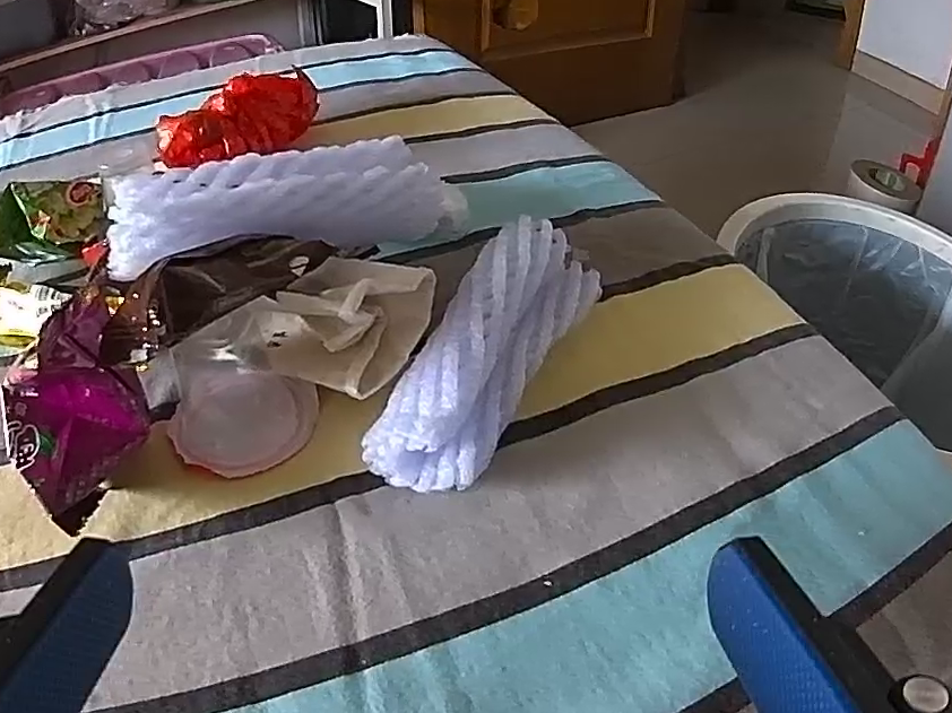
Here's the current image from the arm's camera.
In the comparison between the beige crumpled cloth scrap and the green snack packet, the closer to the camera is the beige crumpled cloth scrap.
Given the crumpled purple foil wrapper and the red plastic bag, the farther one from the lens is the red plastic bag.
The distance from the white ribbed foam sleeve seen at (484,351) to the red plastic bag seen at (235,120) is 18.5 centimetres.
Between the white ribbed foam sleeve and the desk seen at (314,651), the lens is nearest to the desk.
The white ribbed foam sleeve measures 3.2 centimetres across.
